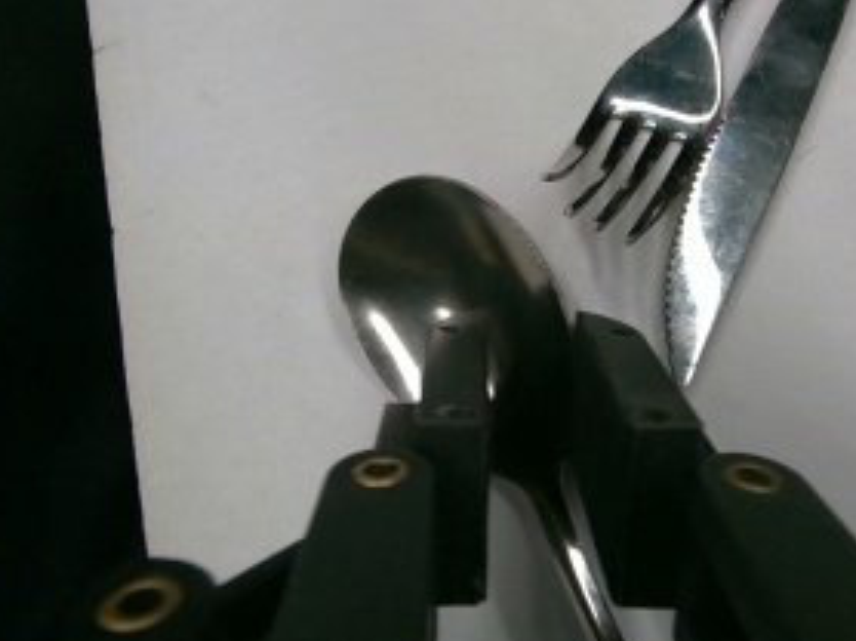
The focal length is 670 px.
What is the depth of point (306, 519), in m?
0.109
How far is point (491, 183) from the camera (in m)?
0.134
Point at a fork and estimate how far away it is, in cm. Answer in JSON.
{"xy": [660, 100], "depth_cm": 13.6}
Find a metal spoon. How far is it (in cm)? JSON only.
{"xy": [441, 257], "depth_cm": 9.7}
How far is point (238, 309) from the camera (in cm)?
12.5
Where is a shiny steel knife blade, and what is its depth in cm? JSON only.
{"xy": [752, 137], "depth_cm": 13.1}
